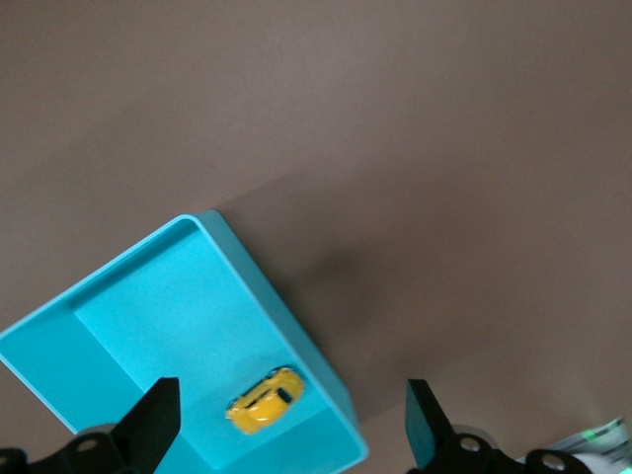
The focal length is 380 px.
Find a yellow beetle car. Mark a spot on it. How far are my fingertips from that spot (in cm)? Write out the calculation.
Where the fingertips would meet: pixel (295, 386), depth ≈ 16.4 cm
Yellow beetle car: pixel (267, 402), depth ≈ 45.1 cm
Ahead = object depth − fingertip depth = 45.1 − 16.4 = 28.7 cm
Right of the fingertips ≈ -5.1 cm
Down from the fingertips ≈ 12.8 cm
Total distance = √(ahead² + right² + down²) = √(28.7² + (-5.1)² + 12.8²) = 31.8 cm
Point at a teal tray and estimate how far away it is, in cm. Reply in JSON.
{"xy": [183, 306], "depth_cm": 46.4}
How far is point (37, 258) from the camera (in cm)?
44.2
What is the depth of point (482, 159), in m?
0.436
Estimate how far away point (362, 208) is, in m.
0.445
